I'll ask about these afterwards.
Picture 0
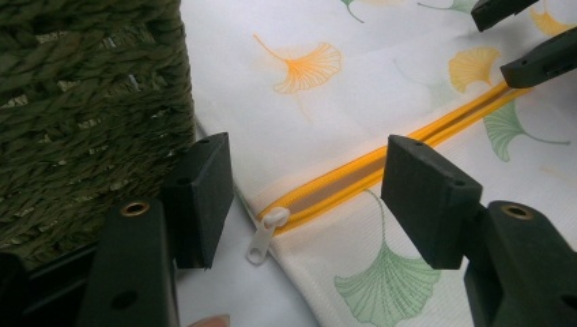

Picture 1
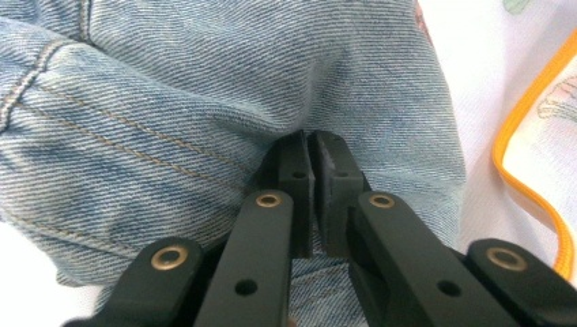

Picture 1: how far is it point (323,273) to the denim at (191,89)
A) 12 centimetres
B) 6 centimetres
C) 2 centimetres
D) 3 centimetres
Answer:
B
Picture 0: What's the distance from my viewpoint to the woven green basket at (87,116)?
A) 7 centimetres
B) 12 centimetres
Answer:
A
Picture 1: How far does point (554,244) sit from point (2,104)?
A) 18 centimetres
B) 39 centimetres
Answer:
A
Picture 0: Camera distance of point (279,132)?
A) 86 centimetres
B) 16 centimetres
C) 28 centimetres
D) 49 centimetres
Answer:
B
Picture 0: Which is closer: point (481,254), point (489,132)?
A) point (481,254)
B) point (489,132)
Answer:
A
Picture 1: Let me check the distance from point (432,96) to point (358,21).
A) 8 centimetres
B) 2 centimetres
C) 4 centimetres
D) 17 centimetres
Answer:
C
